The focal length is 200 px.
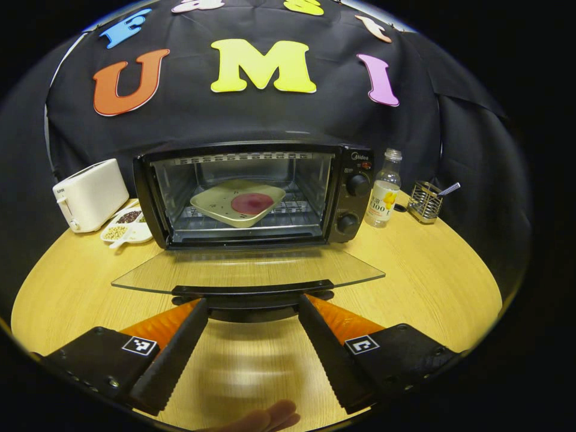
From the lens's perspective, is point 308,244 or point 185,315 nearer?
point 185,315

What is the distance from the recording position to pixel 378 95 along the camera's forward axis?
53.3 cm

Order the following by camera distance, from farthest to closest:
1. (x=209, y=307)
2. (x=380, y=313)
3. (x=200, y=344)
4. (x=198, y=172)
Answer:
(x=198, y=172) > (x=380, y=313) > (x=200, y=344) > (x=209, y=307)

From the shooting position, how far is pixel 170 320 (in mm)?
88

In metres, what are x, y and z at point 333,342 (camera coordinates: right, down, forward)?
(0.028, 0.074, 0.078)

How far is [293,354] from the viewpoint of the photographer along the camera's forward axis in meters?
0.157

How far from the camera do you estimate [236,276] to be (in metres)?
0.257

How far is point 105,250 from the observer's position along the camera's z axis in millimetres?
249

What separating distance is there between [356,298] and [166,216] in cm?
31.0

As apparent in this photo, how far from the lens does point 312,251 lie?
320 mm

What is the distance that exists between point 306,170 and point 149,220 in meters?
0.286

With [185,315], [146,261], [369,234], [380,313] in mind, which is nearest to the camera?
[185,315]

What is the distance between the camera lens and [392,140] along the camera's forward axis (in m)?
0.644

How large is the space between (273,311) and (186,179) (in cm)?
32.0

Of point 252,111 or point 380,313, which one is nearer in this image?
point 380,313

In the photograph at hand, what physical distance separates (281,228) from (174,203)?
0.600ft

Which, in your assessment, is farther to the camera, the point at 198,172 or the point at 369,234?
the point at 198,172

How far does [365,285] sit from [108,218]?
581 millimetres

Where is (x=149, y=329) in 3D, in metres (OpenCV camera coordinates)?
(-0.077, 0.077, 0.070)

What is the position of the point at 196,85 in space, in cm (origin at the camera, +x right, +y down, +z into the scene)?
(-25.2, -46.1, 40.5)

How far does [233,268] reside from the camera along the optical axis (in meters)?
0.271

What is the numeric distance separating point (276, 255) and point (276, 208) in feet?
0.317

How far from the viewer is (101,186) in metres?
0.300
